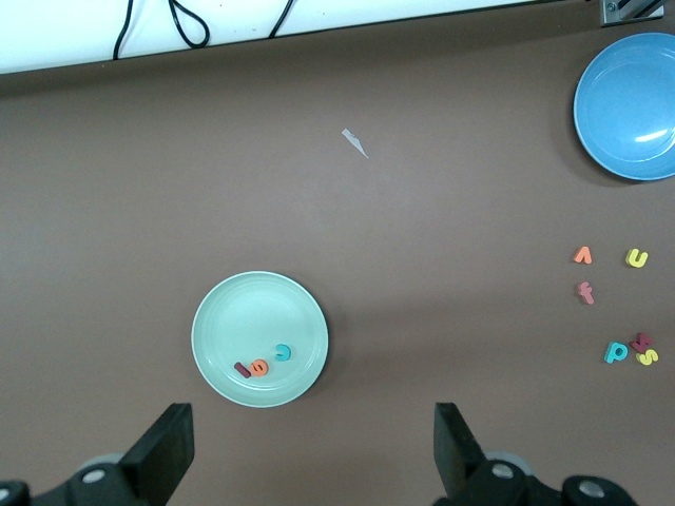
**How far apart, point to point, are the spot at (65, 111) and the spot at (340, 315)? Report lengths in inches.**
Close to 20.1 in.

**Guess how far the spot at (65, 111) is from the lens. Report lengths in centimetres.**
60.5 cm, roughly.

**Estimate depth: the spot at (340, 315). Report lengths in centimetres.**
I'd estimate 60.2 cm.

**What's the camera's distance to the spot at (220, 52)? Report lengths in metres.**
Maybe 0.591 m.

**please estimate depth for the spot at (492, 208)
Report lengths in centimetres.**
About 58.4 cm from the camera.

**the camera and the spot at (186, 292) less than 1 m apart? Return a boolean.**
true

